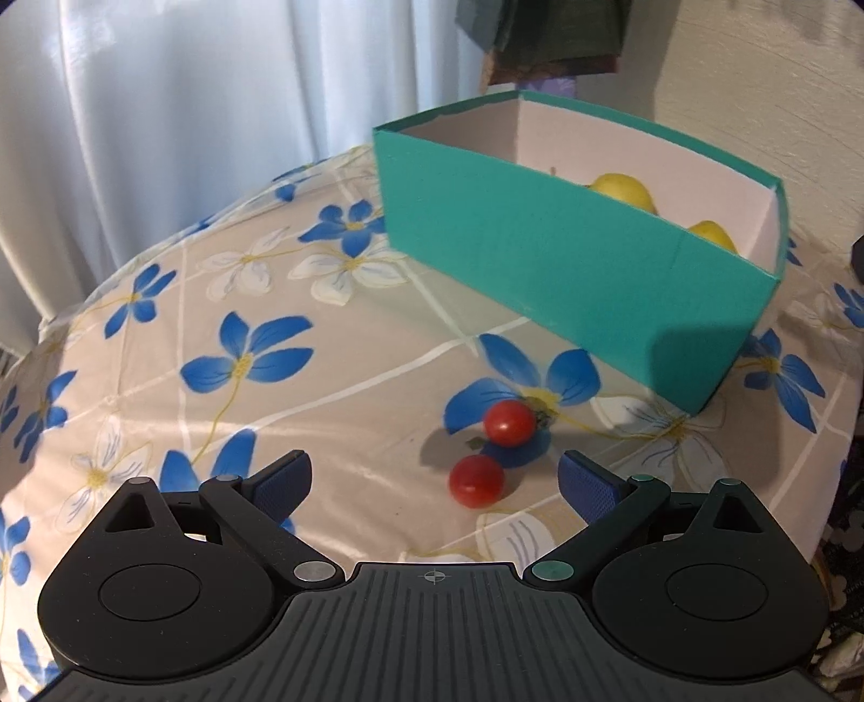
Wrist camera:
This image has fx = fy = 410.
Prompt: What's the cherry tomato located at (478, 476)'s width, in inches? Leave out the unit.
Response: 1.1

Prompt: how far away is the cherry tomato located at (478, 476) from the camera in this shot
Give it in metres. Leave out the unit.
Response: 0.186

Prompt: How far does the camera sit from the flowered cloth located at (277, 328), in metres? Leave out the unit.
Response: 0.292

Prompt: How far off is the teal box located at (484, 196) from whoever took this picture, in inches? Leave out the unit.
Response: 9.4

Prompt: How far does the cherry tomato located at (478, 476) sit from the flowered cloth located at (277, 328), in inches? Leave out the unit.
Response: 7.6

